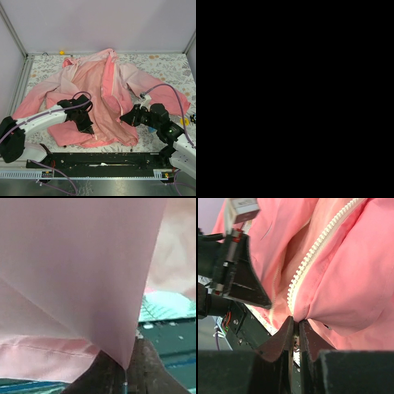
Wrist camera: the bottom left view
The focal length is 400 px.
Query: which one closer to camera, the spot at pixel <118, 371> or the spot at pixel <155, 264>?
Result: The spot at pixel <118, 371>
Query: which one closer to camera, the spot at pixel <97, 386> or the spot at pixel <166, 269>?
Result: The spot at pixel <97, 386>
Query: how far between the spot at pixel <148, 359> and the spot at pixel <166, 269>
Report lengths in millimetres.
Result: 89mm
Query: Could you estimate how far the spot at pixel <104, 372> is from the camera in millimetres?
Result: 102mm
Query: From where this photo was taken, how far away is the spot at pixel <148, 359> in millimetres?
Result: 112mm
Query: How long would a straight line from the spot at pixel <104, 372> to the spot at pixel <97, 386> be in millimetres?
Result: 10mm
